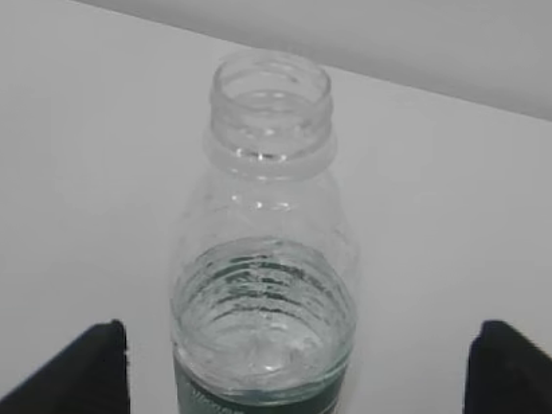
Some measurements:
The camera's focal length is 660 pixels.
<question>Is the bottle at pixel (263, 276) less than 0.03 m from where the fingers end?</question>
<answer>no</answer>
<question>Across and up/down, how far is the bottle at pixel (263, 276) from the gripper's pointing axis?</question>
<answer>0.008 m left / 0.026 m down</answer>
